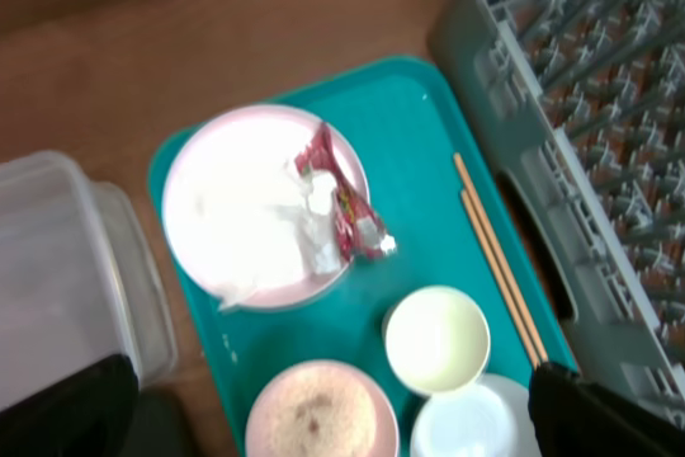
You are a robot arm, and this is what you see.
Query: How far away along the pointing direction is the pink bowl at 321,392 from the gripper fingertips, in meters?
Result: The remaining forward travel before the fingers are even with the pink bowl at 321,392 is 0.192 meters.
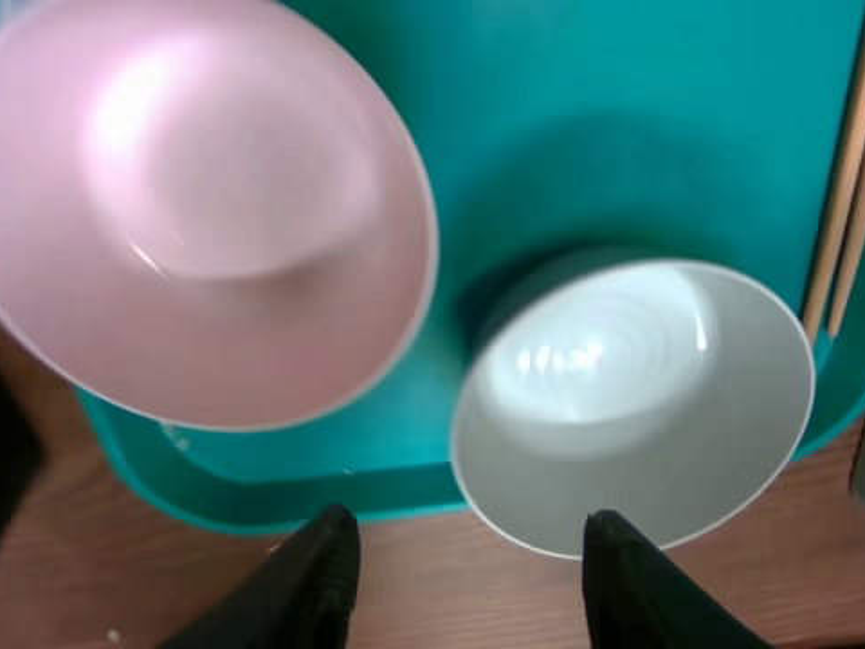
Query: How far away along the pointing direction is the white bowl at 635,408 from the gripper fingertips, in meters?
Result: The remaining forward travel before the fingers are even with the white bowl at 635,408 is 0.133 meters.
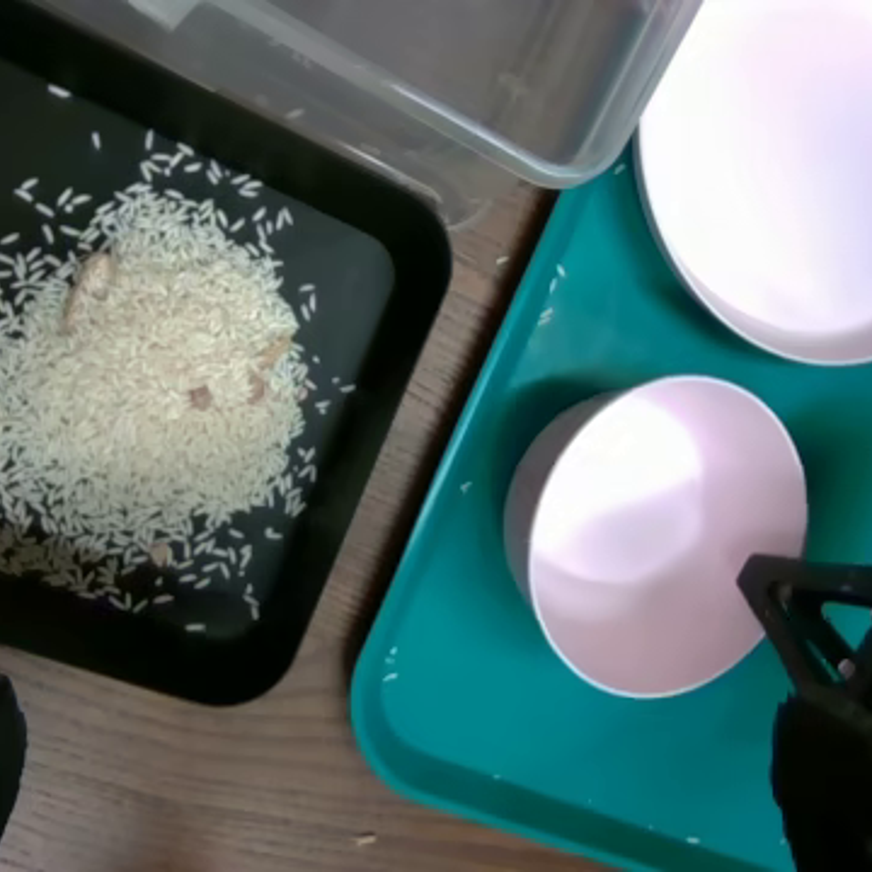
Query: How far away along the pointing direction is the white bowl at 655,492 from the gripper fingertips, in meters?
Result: The remaining forward travel before the fingers are even with the white bowl at 655,492 is 0.212 meters.
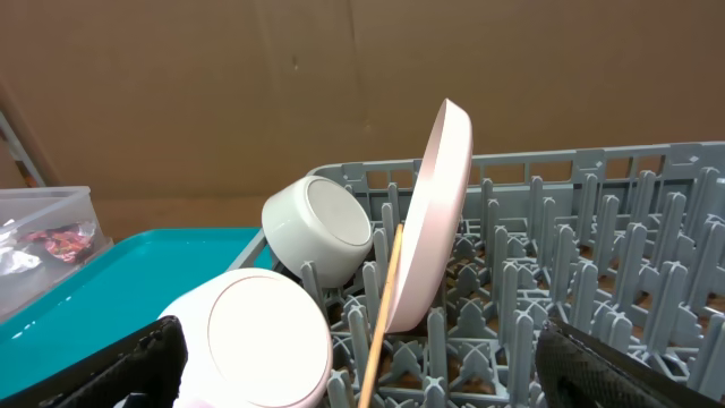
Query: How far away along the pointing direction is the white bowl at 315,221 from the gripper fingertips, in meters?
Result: The remaining forward travel before the fingers are even with the white bowl at 315,221 is 0.218 meters.
